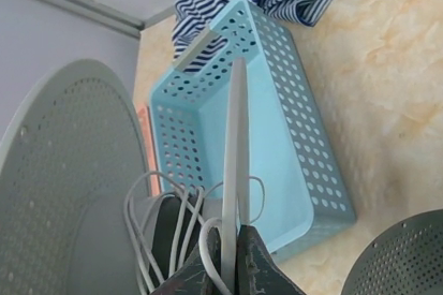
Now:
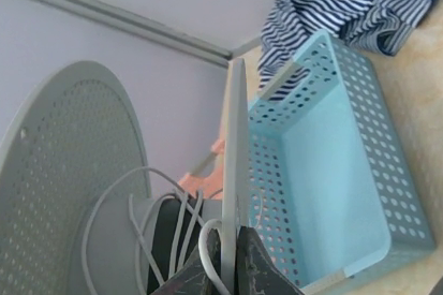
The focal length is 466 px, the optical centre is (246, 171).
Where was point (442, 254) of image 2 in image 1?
[362, 227]
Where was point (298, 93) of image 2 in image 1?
[215, 64]
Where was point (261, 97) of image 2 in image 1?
[175, 68]
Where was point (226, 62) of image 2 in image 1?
[138, 32]
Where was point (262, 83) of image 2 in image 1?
[176, 53]
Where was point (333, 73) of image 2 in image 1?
[251, 43]
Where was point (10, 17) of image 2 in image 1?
out of view
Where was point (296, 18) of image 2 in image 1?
out of view
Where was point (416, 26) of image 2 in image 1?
out of view
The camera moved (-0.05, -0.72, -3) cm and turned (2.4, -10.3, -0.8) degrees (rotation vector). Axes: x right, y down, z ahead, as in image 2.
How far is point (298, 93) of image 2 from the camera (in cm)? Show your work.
In image 1: (215, 64)
Lens distortion: small
Corrected for the turn = (215, 64) rotated by (-2.4, 10.3, 0.8) degrees = (300, 84)
Parallax in y = 84 − 93 = -9 px, too small to triangulate
Estimated depth ≈ 65.2 cm
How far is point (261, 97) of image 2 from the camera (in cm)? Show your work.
In image 1: (175, 68)
Lens distortion: small
Corrected for the turn = (175, 68) rotated by (-2.4, 10.3, 0.8) degrees = (261, 89)
Parallax in y = 89 − 97 = -8 px, too small to triangulate
Estimated depth ≈ 65.6 cm
